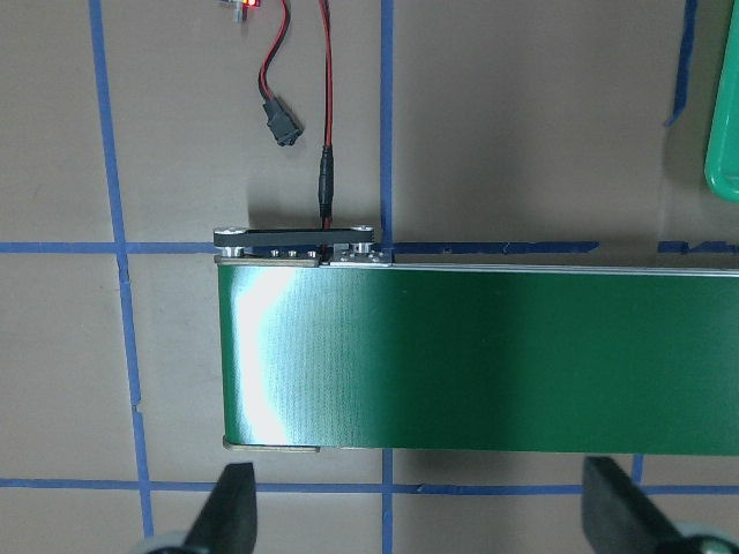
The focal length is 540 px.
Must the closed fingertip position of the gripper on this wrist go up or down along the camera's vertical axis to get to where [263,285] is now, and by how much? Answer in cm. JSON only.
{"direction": "up", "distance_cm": 5.2}

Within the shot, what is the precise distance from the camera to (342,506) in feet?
1.743

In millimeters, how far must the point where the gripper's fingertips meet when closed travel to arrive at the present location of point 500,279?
265

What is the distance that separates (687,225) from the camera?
0.465 metres

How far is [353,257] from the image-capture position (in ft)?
1.397

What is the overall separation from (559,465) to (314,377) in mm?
264

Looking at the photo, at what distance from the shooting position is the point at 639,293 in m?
0.403

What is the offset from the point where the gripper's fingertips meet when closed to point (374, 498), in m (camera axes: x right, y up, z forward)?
(-0.010, -0.159, 0.368)

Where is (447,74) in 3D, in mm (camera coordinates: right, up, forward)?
(62, 170, 445)

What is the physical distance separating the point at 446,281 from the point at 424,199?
0.094 m

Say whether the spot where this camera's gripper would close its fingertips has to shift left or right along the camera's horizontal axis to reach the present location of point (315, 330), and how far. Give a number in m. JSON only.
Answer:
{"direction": "left", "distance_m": 0.057}

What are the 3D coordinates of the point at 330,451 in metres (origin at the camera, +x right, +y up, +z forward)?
(-0.041, -0.168, 0.519)

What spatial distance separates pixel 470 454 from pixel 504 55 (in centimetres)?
36.1

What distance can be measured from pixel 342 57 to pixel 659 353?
0.347 metres

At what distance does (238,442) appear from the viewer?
437 millimetres

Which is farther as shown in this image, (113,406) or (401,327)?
(113,406)

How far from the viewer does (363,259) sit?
428mm

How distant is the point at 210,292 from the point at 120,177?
12.7 centimetres

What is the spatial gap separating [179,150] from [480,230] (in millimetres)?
271

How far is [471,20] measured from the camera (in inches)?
17.14

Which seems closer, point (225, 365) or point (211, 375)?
point (225, 365)

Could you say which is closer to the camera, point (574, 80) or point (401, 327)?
point (401, 327)

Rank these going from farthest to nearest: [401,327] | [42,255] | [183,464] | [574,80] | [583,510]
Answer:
[183,464] → [42,255] → [574,80] → [401,327] → [583,510]

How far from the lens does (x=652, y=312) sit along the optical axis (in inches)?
15.97

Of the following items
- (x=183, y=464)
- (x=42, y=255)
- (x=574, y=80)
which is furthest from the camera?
(x=183, y=464)

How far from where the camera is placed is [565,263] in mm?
475

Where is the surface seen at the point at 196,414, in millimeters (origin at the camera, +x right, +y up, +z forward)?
(-169, -131, 515)
